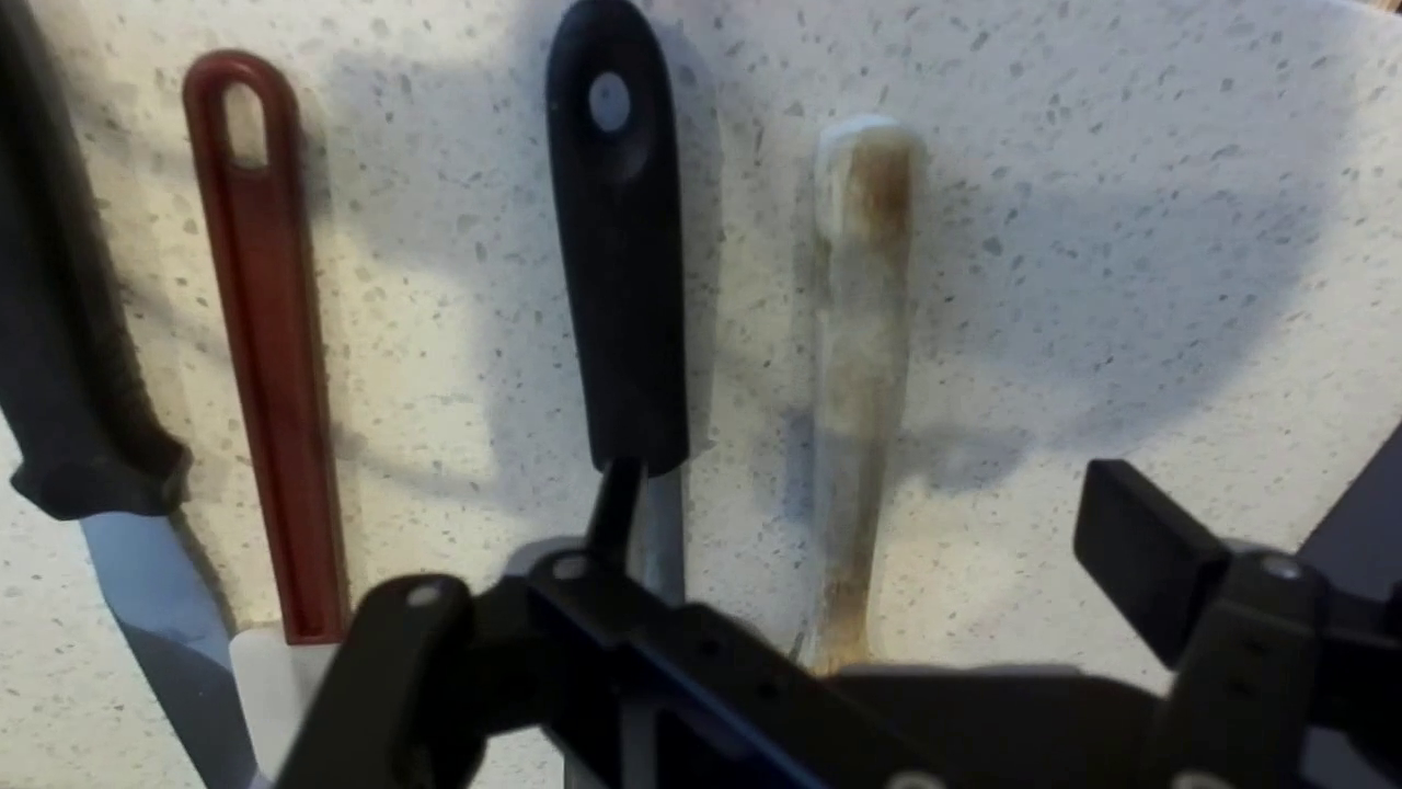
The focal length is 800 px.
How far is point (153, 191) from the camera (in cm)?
17.3
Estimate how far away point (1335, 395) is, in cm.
26.5
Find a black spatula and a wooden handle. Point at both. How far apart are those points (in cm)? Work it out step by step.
Black spatula: pixel (620, 253), depth ≈ 17.6 cm
Wooden handle: pixel (864, 328), depth ≈ 20.3 cm
Offset in the image plane ≈ 6.0 cm
Depth offset = 20.3 - 17.6 = 2.7 cm
Straight-line distance = √(offset in the image plane² + depth offset²) = √(6.0² + 2.7²) = 6.6 cm
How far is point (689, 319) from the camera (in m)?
0.211
